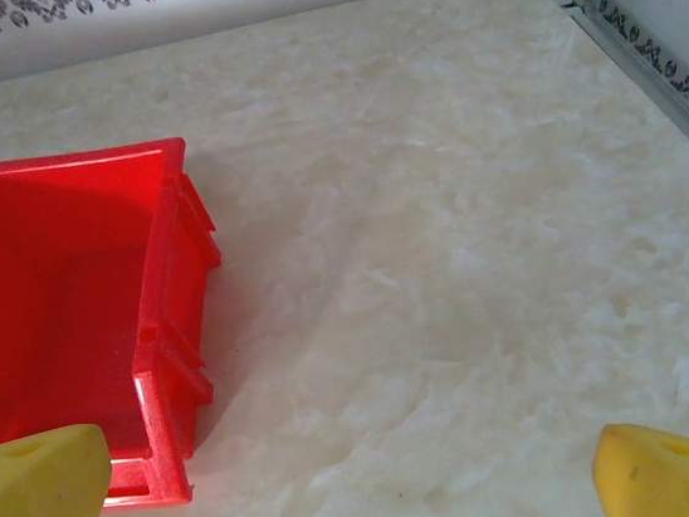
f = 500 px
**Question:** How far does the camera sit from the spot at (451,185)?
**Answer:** 34.1 centimetres

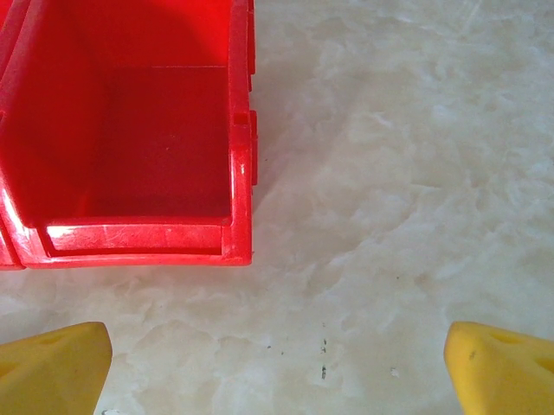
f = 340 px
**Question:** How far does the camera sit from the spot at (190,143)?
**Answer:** 24.3 centimetres

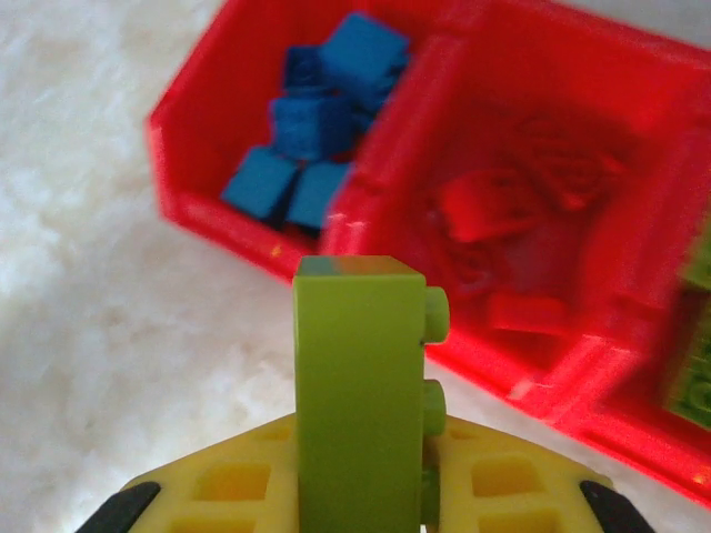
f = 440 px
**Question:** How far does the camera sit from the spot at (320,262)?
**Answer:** 8.0 centimetres

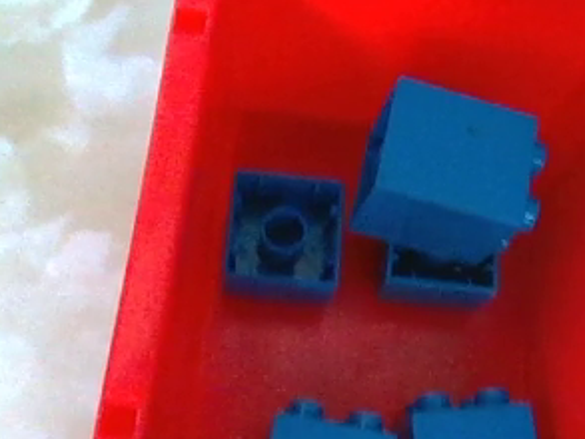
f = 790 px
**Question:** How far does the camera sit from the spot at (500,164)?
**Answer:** 19.8 centimetres

